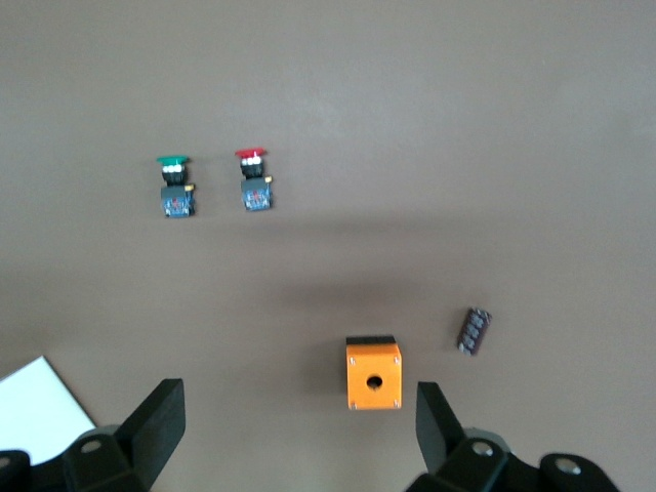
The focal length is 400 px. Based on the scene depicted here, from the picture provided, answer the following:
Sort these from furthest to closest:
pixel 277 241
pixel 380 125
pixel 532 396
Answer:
pixel 532 396
pixel 277 241
pixel 380 125

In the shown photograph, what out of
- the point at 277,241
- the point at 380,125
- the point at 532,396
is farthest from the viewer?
the point at 532,396

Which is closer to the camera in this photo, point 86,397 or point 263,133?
point 263,133

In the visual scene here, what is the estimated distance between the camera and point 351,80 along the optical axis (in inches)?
20.03

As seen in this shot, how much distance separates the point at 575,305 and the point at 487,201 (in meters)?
0.207

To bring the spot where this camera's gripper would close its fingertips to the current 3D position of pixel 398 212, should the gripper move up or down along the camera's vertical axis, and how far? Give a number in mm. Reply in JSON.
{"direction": "up", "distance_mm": 108}

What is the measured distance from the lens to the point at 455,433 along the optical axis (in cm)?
11.5

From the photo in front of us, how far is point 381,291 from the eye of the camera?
0.568m

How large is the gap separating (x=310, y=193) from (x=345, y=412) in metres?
0.340

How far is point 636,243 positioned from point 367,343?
40.3 centimetres

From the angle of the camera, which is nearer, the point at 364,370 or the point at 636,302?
the point at 364,370

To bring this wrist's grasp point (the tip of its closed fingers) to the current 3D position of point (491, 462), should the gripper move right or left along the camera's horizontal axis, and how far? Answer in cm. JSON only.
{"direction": "right", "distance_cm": 5.1}

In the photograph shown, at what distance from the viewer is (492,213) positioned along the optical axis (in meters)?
0.544

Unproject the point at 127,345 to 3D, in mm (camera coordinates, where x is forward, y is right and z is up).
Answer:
(589, -304, -147)

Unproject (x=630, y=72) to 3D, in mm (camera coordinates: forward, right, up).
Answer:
(505, 385, 225)

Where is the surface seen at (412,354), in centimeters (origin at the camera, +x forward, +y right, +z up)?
(58.9, 12.2, -15.8)

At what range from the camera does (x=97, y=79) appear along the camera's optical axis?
20.08 inches

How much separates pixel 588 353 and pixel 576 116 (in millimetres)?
344

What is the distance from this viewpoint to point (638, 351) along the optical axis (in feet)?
1.922

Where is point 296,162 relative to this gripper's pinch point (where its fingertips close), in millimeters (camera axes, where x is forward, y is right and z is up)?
(368, -35, 174)

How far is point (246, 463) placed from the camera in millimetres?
631

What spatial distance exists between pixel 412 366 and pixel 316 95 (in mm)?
409

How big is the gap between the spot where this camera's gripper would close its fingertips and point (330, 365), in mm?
446

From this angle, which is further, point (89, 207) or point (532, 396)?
point (532, 396)

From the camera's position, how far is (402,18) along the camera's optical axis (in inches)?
19.39

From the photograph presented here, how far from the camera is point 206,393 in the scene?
60.5 cm

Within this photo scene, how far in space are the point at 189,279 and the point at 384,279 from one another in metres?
0.279
